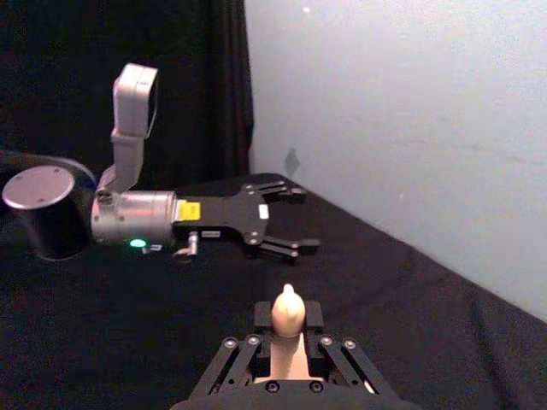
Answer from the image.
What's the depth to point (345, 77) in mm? 602 mm
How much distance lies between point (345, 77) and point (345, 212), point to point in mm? 250 mm
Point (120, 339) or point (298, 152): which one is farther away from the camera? point (298, 152)
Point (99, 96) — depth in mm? 812 mm
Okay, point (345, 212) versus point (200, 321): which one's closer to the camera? point (200, 321)
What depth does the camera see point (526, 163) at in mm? 378 mm
